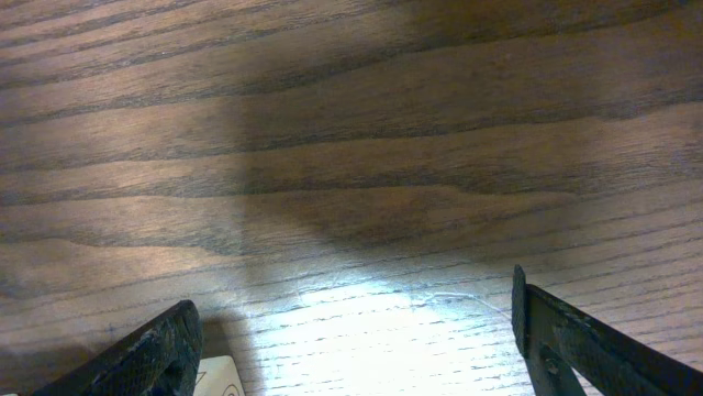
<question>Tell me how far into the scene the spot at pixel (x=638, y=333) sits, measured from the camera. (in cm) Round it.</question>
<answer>approx. 11 centimeters</answer>
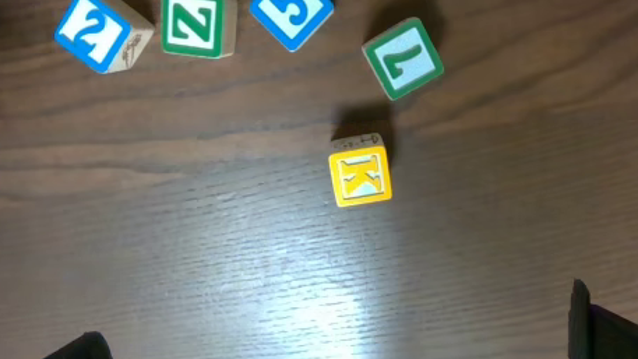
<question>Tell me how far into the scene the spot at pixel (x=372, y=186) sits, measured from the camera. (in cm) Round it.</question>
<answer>approx. 24 centimeters</answer>
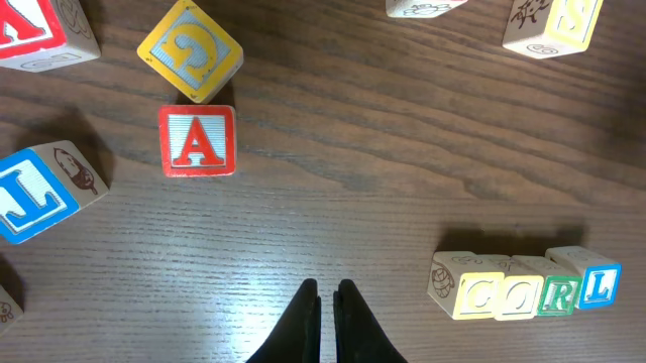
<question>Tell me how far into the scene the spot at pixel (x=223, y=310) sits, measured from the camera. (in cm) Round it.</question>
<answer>approx. 19 centimeters</answer>
